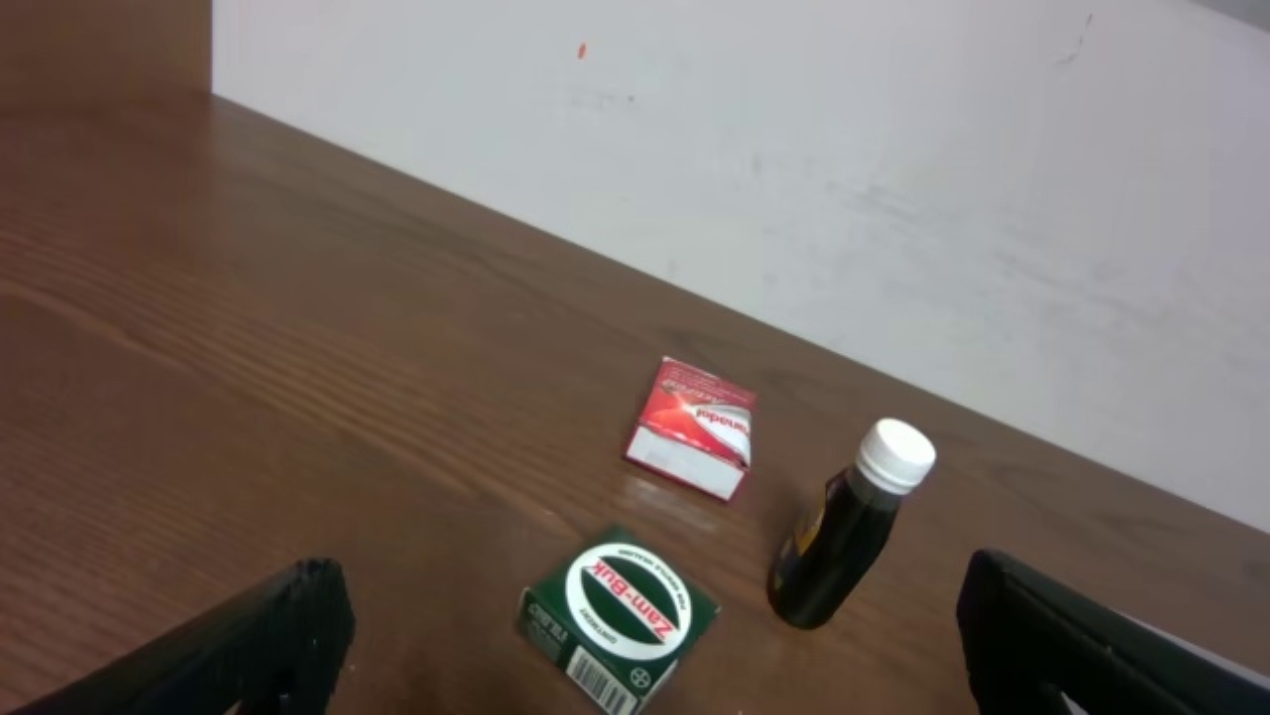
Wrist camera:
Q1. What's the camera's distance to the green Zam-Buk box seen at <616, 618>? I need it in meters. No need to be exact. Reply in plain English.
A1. The distance from the camera to the green Zam-Buk box seen at <616, 618> is 0.26 m.

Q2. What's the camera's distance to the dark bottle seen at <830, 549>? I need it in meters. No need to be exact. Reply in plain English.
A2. The distance from the camera to the dark bottle seen at <830, 549> is 0.30 m.

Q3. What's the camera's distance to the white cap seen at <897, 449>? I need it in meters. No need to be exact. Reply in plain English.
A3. The distance from the camera to the white cap seen at <897, 449> is 0.28 m.

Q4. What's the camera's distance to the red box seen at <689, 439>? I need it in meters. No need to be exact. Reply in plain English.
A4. The distance from the camera to the red box seen at <689, 439> is 0.37 m.

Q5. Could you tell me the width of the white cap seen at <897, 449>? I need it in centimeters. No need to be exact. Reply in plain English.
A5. The white cap seen at <897, 449> is approximately 3 cm in width.

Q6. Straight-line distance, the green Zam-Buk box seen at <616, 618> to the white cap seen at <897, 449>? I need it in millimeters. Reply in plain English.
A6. From the green Zam-Buk box seen at <616, 618> to the white cap seen at <897, 449> it is 138 mm.

